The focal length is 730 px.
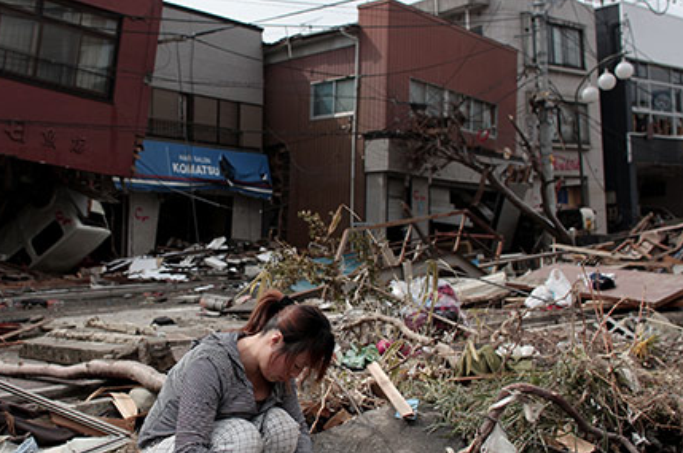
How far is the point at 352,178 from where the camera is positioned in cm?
2136

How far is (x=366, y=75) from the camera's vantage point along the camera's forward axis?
21.4 meters

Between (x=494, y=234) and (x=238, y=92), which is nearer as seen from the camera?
(x=494, y=234)

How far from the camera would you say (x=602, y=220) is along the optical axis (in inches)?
1174

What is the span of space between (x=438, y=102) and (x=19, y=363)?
62.0 ft

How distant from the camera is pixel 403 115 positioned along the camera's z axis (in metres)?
21.6

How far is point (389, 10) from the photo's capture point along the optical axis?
69.0 feet

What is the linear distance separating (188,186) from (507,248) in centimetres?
1215

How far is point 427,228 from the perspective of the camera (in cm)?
2326

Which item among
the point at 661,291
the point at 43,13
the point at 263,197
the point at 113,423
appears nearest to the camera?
the point at 113,423

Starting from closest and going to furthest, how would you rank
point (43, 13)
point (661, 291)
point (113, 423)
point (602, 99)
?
point (113, 423), point (661, 291), point (43, 13), point (602, 99)

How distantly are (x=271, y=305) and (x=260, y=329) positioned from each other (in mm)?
107

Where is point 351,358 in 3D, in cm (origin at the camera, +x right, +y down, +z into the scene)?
(7, 107, 600)

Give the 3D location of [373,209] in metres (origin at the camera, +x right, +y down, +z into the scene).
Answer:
(0.87, -0.51, 21.30)

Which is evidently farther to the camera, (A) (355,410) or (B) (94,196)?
(B) (94,196)

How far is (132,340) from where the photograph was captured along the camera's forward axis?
655cm

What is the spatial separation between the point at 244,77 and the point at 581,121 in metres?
13.9

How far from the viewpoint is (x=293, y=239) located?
22.3 m

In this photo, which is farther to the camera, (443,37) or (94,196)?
(443,37)

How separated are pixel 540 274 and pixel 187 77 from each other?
13.1m

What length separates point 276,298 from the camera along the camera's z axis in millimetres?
2983

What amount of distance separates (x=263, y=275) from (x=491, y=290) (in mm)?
3450

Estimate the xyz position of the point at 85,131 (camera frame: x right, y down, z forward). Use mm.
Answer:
(-5513, -2066, 15272)
